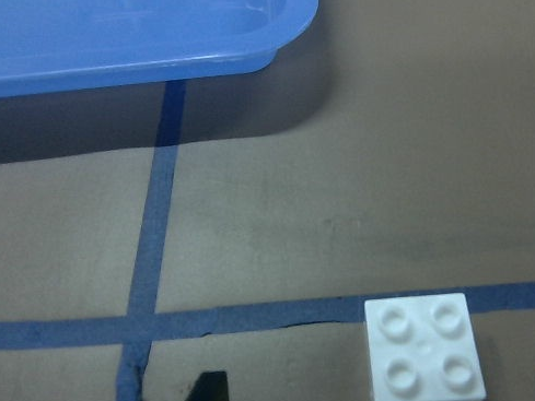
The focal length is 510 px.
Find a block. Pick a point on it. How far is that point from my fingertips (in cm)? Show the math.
Where the fingertips would meet: at (379, 381), depth ≈ 16.0 cm
Block: at (423, 360), depth ≈ 15.2 cm
Ahead = object depth − fingertip depth = 15.2 − 16.0 = -0.8 cm
Right of the fingertips ≈ 1.3 cm
Down from the fingertips ≈ -0.9 cm
Distance = √(ahead² + right² + down²) = √((-0.8)² + 1.3² + (-0.9)²) = 1.8 cm
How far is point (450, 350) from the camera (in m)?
0.154
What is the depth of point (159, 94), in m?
0.239
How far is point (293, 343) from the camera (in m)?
0.175
